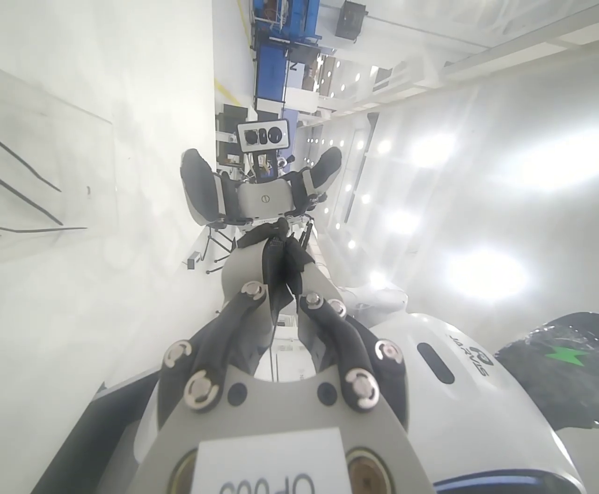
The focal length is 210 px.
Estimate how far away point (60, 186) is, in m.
0.175
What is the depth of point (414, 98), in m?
4.833
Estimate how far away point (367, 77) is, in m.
5.512
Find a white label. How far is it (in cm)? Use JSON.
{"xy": [304, 462], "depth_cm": 4.5}
